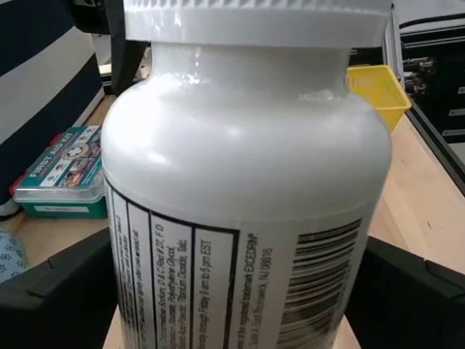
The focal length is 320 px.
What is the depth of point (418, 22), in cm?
58.6
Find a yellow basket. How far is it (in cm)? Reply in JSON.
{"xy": [373, 82], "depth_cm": 40.7}
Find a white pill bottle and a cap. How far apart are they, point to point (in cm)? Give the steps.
White pill bottle: at (248, 149), depth: about 5.3 cm
Cap: at (308, 23), depth: about 4.9 cm
Gap across the image: about 2.1 cm
Depth gap = 5.3 - 4.9 = 0.4 cm
Distance = sqrt(gap across the image^2 + depth gap^2) = sqrt(2.1^2 + 0.4^2) = 2.1 cm
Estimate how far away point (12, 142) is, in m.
0.380
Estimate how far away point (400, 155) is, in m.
0.356
